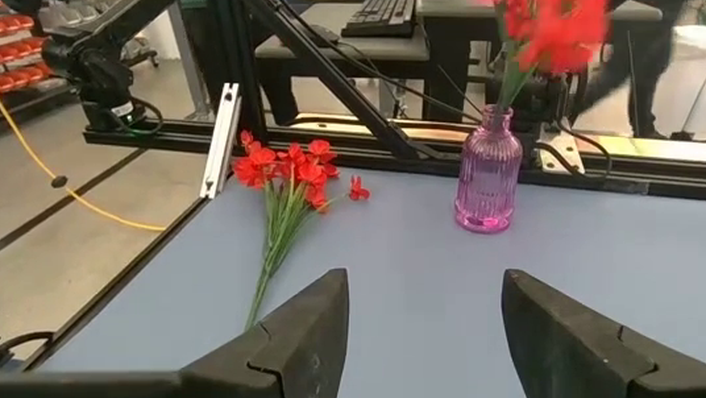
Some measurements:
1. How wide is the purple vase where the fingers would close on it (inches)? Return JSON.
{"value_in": 2.3}
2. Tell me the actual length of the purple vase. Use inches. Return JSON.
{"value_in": 5.0}
